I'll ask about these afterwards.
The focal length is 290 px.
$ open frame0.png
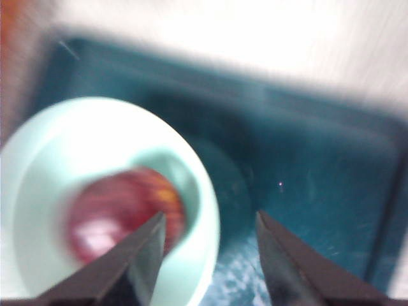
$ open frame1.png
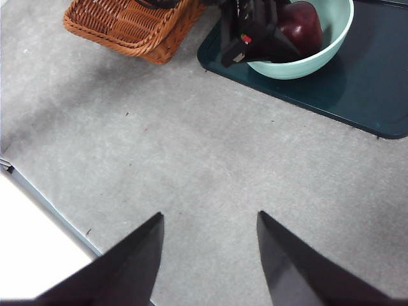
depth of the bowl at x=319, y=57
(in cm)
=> about 26.8 centimeters
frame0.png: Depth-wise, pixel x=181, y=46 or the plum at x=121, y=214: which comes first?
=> the plum at x=121, y=214
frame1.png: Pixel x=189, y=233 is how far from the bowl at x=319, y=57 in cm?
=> about 21.5 centimeters
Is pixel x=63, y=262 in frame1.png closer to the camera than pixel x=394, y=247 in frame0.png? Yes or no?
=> no
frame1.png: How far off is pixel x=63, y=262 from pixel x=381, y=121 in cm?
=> about 37.7 centimeters
